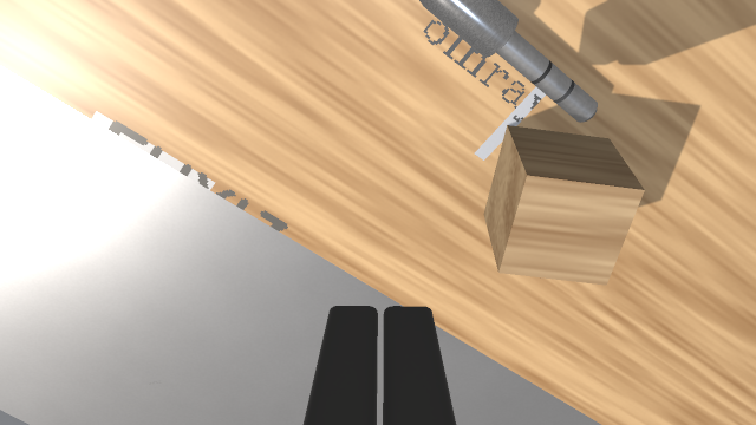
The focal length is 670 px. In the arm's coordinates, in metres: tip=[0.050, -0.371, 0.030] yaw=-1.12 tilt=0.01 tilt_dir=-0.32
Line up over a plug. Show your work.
Plug: at (501, 38)
Spot straight below the gripper: (380, 139)
Offset right in the image ≈ 0.026 m
Offset up in the image ≈ 0.029 m
Image right, in the arm's axes = (cos(yaw), sin(yaw)) = (cos(-1.12), sin(-1.12)) = (0.436, -0.900)
Image up, in the arm's axes = (-sin(yaw), cos(yaw)) = (0.900, 0.436)
Move = offset right × image right + offset up × image up = 0.026 × (0.436, -0.900) + 0.029 × (0.900, 0.436) = (0.037, -0.011) m
Target = tip + move = (0.050, -0.371) + (0.037, -0.011) = (0.087, -0.382) m
Length of the move = √(0.037² + (-0.011)²) = 0.039 m
Already lined up (within 0.02 m)? 0.039 ≥ 0.02, so no
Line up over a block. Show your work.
Block: at (560, 206)
Spot straight below the gripper: (380, 139)
Offset right in the image ≈ 0.040 m
Offset up in the image ≈ -0.004 m
Image right, in the arm's axes = (cos(yaw), sin(yaw)) = (cos(-1.12), sin(-1.12)) = (0.436, -0.900)
Image up, in the arm's axes = (-sin(yaw), cos(yaw)) = (0.900, 0.436)
Move = offset right × image right + offset up × image up = 0.040 × (0.436, -0.900) + (-0.004) × (0.900, 0.436) = (0.014, -0.038) m
Target = tip + move = (0.050, -0.371) + (0.014, -0.038) = (0.064, -0.409) m
Length of the move = √(0.014² + (-0.038)²) = 0.040 m
Already lined up (within 0.02 m)? 0.040 ≥ 0.02, so no
